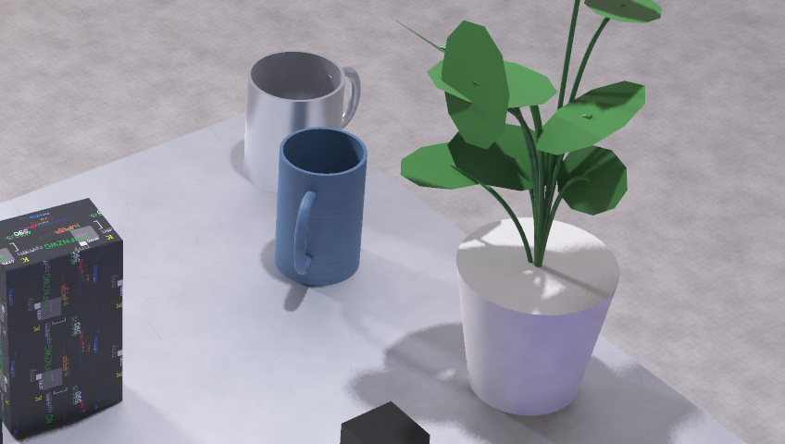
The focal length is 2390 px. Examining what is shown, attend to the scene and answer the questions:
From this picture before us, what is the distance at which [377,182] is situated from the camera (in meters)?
2.20

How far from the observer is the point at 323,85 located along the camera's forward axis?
219.5 centimetres

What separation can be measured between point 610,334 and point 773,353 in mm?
236

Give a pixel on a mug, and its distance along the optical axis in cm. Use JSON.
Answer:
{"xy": [292, 105], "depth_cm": 211.8}

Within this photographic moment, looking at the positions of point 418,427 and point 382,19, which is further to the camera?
point 382,19

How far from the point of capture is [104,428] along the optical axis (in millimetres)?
1891

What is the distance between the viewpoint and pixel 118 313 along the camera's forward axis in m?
1.87

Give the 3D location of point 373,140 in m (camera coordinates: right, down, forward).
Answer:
(-0.030, -0.132, 3.841)

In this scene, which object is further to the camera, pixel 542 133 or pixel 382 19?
pixel 382 19

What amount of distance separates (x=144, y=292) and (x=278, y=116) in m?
0.21

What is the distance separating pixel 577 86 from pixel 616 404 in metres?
0.29

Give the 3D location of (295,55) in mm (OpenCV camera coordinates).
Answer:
(-88, -153, 2186)

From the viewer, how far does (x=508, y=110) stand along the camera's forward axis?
5.978ft

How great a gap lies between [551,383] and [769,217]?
1.88 metres

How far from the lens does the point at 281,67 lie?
2192 mm

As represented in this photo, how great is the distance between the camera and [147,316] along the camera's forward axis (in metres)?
2.01

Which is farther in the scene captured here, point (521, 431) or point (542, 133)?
point (521, 431)

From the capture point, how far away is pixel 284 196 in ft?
6.66
